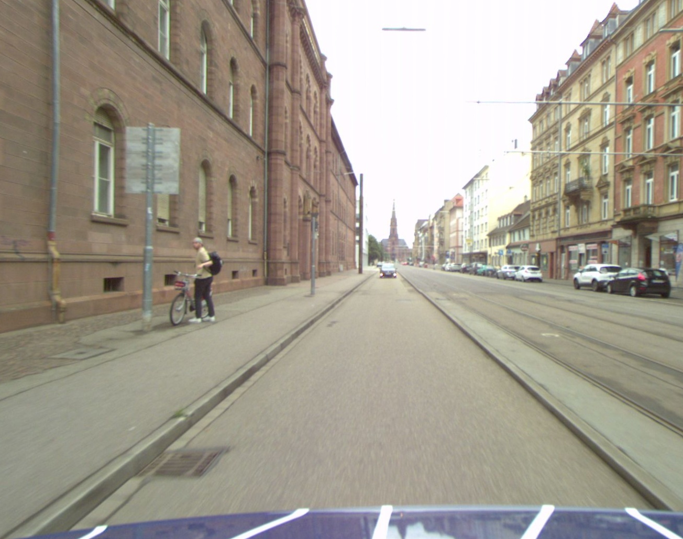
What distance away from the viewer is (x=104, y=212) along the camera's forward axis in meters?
13.0

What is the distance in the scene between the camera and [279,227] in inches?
1044

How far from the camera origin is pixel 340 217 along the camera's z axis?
211 ft

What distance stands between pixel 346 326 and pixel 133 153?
6.22 metres

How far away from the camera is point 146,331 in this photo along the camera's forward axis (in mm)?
9204

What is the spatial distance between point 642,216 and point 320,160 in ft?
85.5

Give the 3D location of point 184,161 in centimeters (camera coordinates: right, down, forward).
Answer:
(-510, -357, 1640)

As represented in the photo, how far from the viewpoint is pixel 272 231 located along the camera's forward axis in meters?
26.5

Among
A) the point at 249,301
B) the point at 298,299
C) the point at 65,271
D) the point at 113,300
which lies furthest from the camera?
the point at 298,299

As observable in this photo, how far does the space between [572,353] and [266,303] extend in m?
11.1

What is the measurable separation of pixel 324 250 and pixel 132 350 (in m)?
35.3

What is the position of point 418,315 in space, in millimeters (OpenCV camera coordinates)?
(2385, 1386, 14217)

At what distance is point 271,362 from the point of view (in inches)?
318

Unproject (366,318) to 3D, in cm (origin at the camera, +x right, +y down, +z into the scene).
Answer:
(82, 144, 1398)

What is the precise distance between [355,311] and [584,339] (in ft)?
26.8

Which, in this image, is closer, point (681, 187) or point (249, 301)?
point (249, 301)

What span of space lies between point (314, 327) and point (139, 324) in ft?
13.2

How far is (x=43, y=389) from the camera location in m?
5.93

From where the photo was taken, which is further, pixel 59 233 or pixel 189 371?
pixel 59 233

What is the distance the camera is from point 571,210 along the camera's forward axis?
41.7m

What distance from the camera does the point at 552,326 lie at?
11226mm

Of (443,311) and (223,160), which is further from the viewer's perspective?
(223,160)

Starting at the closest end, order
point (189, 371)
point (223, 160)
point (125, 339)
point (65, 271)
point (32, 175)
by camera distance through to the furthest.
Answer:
point (189, 371) → point (125, 339) → point (32, 175) → point (65, 271) → point (223, 160)
